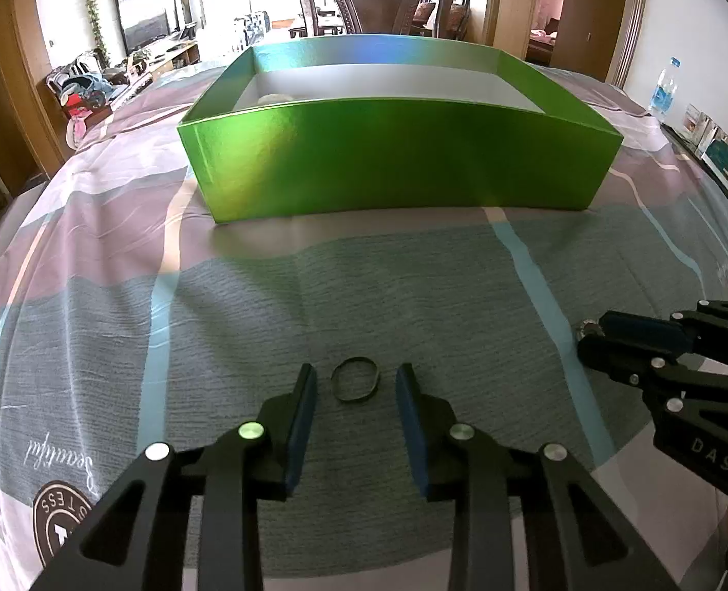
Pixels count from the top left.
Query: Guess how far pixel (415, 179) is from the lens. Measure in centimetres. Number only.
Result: 17.0
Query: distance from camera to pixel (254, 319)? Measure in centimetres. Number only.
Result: 14.4
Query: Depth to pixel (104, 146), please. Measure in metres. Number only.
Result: 0.275
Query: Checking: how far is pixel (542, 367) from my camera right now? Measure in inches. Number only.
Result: 5.2
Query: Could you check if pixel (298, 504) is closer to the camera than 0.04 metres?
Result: Nope
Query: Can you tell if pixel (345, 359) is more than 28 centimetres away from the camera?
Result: Nope
